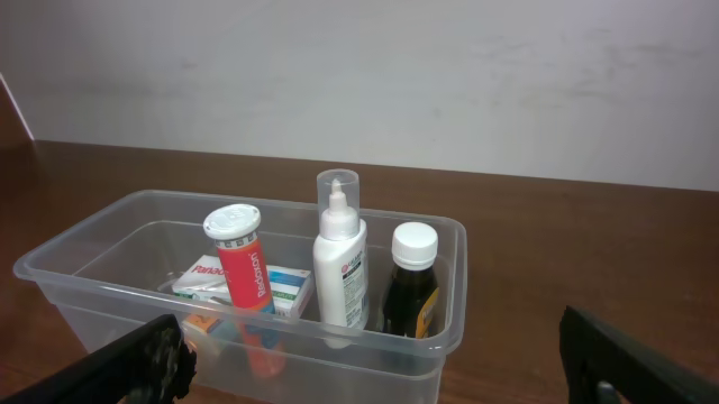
1. In this picture, how far from the camera is the white cap @ (416, 235)? [centimeters]
24.5 cm
2. open gripper how much for the white cap @ (416, 235)? [centimeters]
3.0 cm
3. Estimate how far from the lens the white bottle @ (340, 242) is. [centimeters]
26.4 cm
4. If you stretched a string from the white bottle @ (340, 242) straight to the white cap @ (416, 235), how long would it be? [centimeters]
5.5 cm
